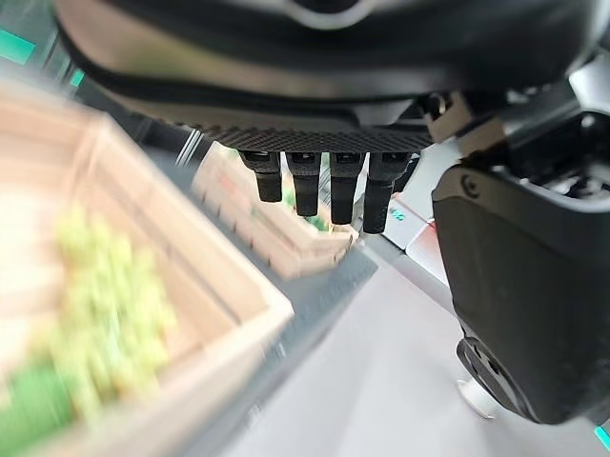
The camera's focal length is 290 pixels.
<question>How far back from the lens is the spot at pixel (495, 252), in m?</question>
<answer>0.062 m.</answer>
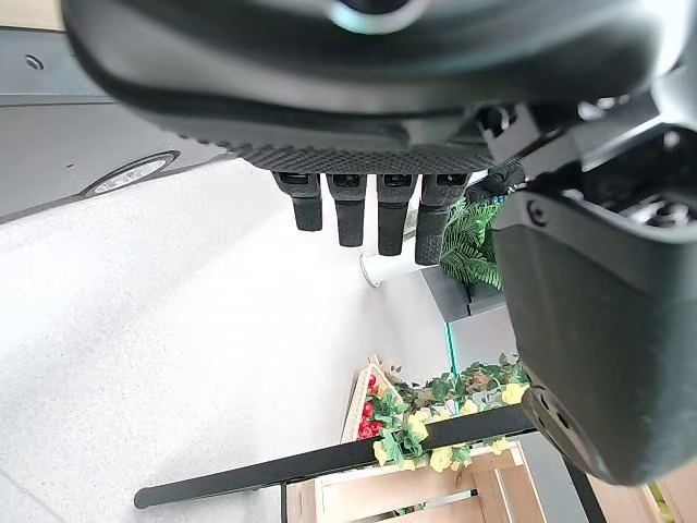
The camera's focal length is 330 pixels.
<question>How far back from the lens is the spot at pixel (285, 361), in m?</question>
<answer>1.048 m.</answer>
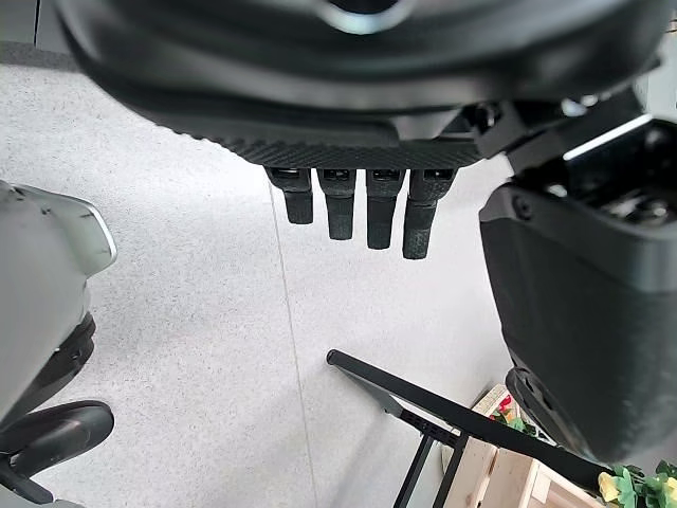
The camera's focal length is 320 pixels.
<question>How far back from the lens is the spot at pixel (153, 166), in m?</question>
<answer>0.429 m.</answer>
